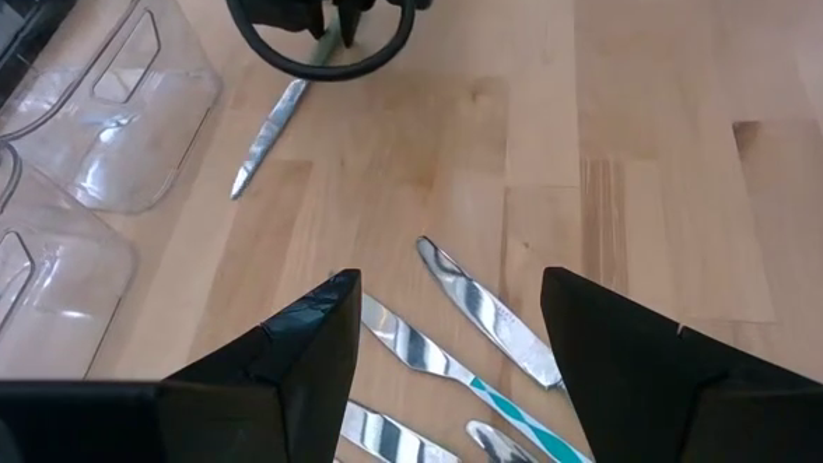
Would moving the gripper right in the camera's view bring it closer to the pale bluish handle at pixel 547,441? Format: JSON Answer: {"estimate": "yes"}
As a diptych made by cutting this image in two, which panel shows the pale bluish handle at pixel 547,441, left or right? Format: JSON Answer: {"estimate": "right"}
